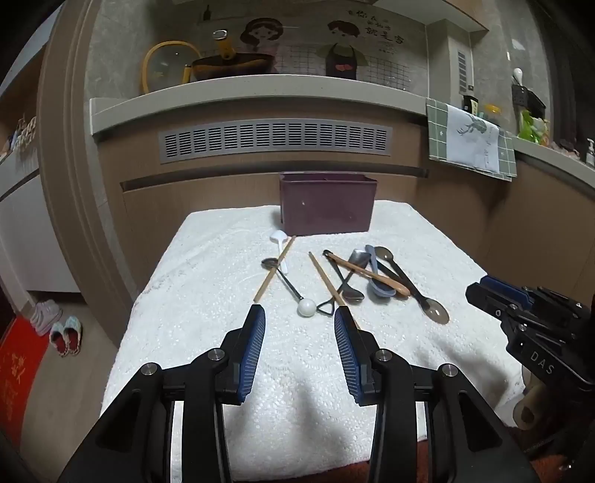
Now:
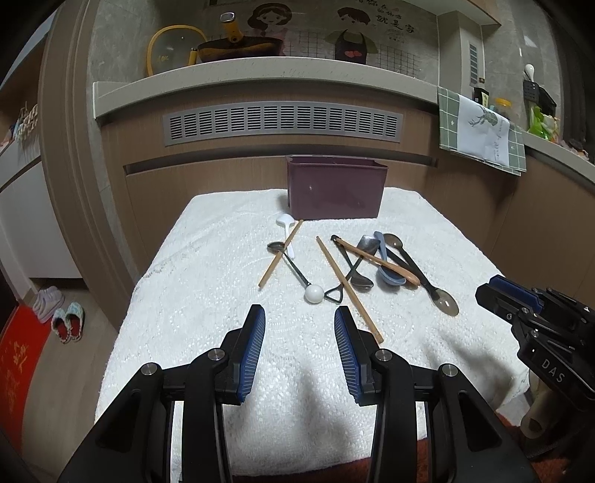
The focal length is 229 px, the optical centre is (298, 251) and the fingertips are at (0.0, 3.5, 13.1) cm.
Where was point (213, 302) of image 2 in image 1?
[210, 317]
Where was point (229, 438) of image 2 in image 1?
[228, 442]
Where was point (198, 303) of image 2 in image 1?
[196, 318]
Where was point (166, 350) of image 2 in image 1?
[166, 362]
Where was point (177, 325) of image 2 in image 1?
[177, 339]
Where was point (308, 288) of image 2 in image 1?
[300, 302]
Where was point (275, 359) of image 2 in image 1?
[270, 370]
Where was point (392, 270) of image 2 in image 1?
[383, 282]
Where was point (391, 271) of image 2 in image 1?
[382, 283]
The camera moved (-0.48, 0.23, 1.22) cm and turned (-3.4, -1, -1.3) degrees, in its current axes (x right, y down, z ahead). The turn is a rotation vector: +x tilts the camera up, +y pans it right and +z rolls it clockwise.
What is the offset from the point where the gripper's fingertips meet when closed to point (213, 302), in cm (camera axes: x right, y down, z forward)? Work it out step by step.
Match in image 1: (210, 317)
Lens distortion: small
Corrected for the turn = (210, 317) rotated by (3.4, 1, 1.3) degrees = (215, 300)
Shift in x = 215 - 213 = 2 px, too small to triangulate
Depth ~ 25.2 cm
Right of the camera ~ -9.9 cm
Down from the camera ~ 6.1 cm
From the fingertips = (right, down, depth) - fingertips = (-9.9, 6.1, 25.2) - (0.0, 3.5, 13.1) = (-9.9, 2.6, 12.1) cm
Between the fingers? no
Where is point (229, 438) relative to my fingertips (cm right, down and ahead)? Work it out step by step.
Match in image 1: (228, 442)
Lens distortion: too large to triangulate
Depth ~ 13.1 cm
Right of the camera ~ -5.5 cm
Down from the camera ~ 14.9 cm
From the fingertips = (right, down, depth) - fingertips = (-5.5, 14.9, 13.1) - (0.0, 3.5, 13.1) = (-5.5, 11.4, 0.0) cm
Between the fingers? no
